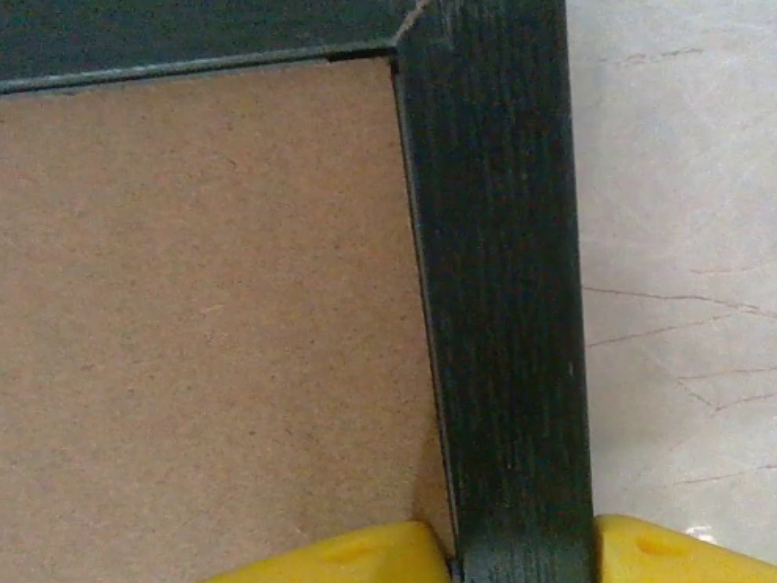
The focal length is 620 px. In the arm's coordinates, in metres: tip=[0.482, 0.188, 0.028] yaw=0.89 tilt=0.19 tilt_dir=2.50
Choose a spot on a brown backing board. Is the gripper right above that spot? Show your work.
Brown backing board: at (212, 401)
Spot straight below the gripper: (492, 549)
Error right in the picture ≈ -0.043 m
Error up in the picture ≈ 0.021 m
Picture right, in the arm's axes = (cos(yaw), sin(yaw)) = (cos(0.89), sin(0.89)) = (0.629, 0.777)
Picture up, in the arm's axes = (-sin(yaw), cos(yaw)) = (-0.777, 0.629)
Move = error right * picture right + error up * picture up = -0.043 * (0.629, 0.777) + 0.021 * (-0.777, 0.629) = (-0.043, -0.020) m
Goal = tip + move = (0.482, 0.188) + (-0.043, -0.020) = (0.439, 0.168) m
Distance to move = sqrt((-0.043)^2 + (-0.020)^2) = 0.047 m
Lined up (within 0.02 m)? 0.047 >= 0.02, so no
